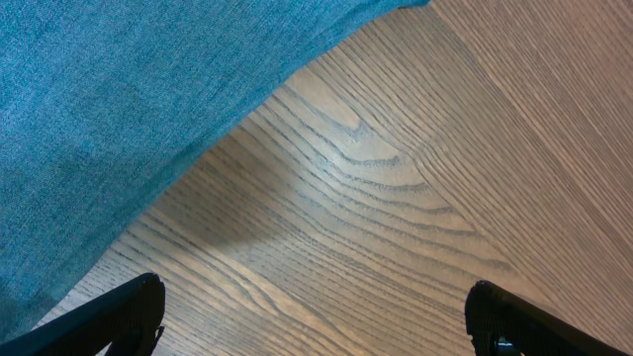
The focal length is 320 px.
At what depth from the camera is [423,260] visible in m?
0.25

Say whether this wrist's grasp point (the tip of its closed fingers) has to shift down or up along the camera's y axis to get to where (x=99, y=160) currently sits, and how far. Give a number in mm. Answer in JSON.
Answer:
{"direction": "up", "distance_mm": 42}

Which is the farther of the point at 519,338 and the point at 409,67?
the point at 409,67

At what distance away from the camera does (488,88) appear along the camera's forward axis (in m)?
0.24

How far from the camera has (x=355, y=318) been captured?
23.9 cm

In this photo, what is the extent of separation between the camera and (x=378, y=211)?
0.23m

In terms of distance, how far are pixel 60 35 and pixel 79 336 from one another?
135mm

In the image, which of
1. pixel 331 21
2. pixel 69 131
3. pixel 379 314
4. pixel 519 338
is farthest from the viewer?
pixel 379 314

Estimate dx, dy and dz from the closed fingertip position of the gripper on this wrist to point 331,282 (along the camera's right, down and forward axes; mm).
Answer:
(11, 40, 133)

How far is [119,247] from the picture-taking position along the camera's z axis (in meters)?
0.19

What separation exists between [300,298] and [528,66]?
0.24m

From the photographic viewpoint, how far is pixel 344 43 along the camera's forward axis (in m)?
0.20

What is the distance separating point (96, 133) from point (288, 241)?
12.4cm

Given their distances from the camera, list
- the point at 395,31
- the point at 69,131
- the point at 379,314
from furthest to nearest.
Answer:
the point at 379,314, the point at 395,31, the point at 69,131

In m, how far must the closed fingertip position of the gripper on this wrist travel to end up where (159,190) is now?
0.10

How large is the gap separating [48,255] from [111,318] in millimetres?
100

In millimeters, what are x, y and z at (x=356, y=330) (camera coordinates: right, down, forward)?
(29, 114, 241)

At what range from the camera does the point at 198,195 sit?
194mm

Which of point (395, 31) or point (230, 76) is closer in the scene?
point (230, 76)

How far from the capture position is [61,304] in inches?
7.24

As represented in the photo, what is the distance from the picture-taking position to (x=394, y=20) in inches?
8.21

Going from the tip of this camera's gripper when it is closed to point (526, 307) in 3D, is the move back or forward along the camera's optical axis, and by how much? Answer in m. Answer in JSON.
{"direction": "back", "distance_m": 0.021}

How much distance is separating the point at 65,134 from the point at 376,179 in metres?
0.17

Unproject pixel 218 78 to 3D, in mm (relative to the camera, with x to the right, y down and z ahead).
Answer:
(-49, -49, 157)

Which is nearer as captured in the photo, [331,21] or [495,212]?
[331,21]

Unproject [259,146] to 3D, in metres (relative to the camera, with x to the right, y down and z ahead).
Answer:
(-0.036, -0.020, 0.199)
